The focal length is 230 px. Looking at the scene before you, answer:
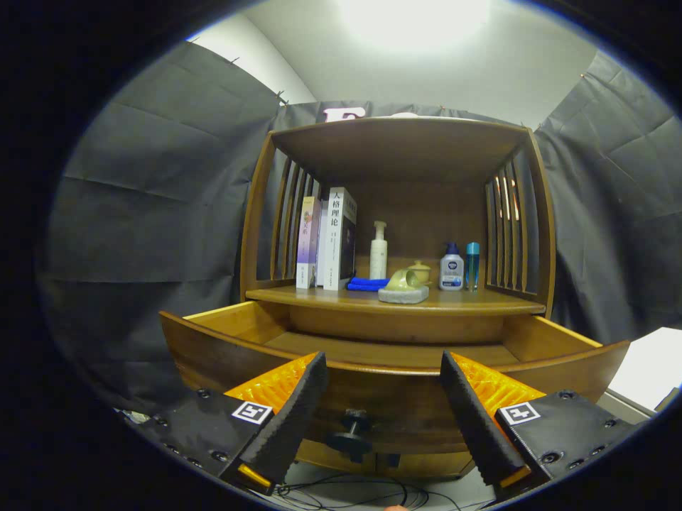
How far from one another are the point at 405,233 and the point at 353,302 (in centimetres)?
39.5

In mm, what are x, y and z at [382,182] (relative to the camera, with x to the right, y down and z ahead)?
(126, -277, 718)

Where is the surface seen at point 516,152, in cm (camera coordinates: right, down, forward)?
(37.5, -28.1, 36.3)

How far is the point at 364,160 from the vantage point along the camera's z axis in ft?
1.860

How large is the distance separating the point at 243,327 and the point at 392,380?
1.062 feet

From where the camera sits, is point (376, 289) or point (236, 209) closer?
point (376, 289)

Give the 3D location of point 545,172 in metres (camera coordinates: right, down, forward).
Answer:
(0.350, -0.182, 0.270)

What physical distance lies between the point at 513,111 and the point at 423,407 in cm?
298.6

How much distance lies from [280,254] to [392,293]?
1.082ft

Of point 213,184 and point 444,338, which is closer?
point 444,338

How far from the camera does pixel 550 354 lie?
0.633 feet

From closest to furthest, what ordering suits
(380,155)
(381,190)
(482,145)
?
(482,145)
(380,155)
(381,190)

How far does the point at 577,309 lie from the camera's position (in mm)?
557

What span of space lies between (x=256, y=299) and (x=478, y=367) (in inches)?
16.18

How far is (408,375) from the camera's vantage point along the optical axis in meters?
0.131

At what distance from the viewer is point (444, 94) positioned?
1807 millimetres

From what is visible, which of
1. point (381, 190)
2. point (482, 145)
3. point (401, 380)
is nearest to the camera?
point (401, 380)

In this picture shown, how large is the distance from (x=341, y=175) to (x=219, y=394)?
709mm

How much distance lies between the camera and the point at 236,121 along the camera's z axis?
102.5 centimetres

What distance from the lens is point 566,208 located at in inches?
28.45

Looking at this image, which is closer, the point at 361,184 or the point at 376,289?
the point at 376,289

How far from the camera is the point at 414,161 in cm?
53.9

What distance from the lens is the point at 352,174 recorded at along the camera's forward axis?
2.228 ft
